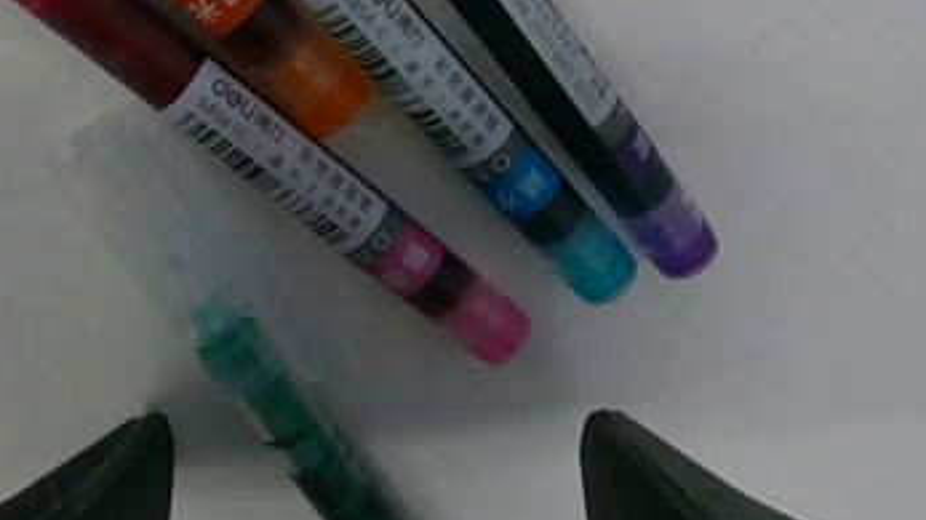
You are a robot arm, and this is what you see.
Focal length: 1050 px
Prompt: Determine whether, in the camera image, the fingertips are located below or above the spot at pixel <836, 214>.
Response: below

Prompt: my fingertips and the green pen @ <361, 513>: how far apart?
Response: 2.2 centimeters

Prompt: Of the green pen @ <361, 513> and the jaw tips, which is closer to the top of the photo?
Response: the jaw tips

